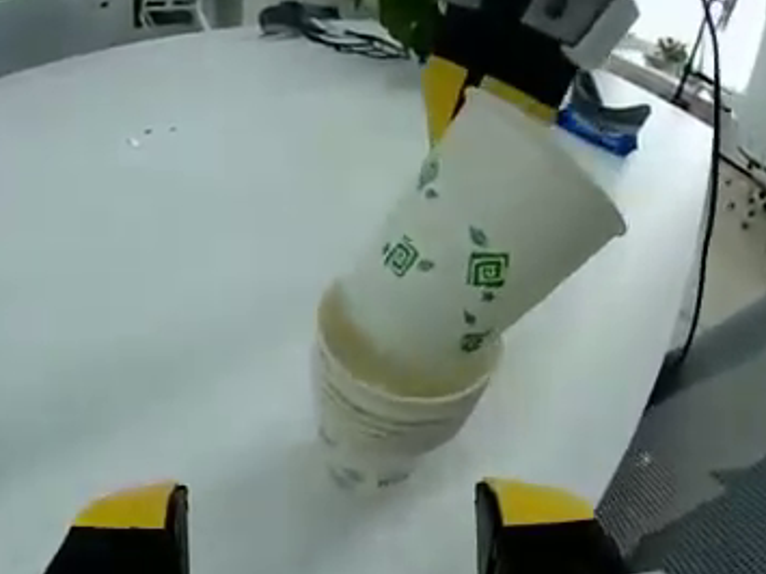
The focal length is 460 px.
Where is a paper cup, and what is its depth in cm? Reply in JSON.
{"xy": [501, 216], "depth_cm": 12.9}
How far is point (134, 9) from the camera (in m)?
2.240
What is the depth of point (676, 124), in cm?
116.6
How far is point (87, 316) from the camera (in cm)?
30.6
